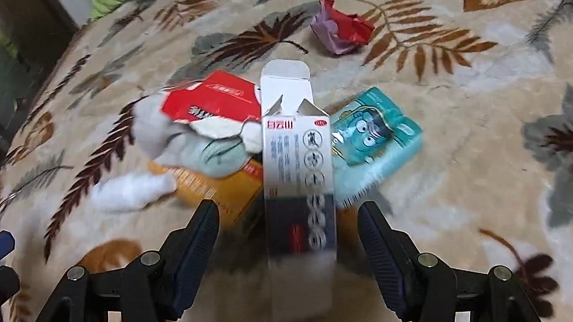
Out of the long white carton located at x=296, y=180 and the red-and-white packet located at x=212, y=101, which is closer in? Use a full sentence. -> Of the long white carton located at x=296, y=180 and the red-and-white packet located at x=212, y=101, the camera is closer to the long white carton.
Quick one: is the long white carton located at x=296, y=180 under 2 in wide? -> yes
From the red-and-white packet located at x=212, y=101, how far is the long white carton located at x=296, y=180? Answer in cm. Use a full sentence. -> From the red-and-white packet located at x=212, y=101 to the long white carton located at x=296, y=180 it is 8.0 cm.
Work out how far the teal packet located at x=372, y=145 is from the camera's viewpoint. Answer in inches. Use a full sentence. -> The teal packet located at x=372, y=145 appears at a camera distance of 6.6 in.
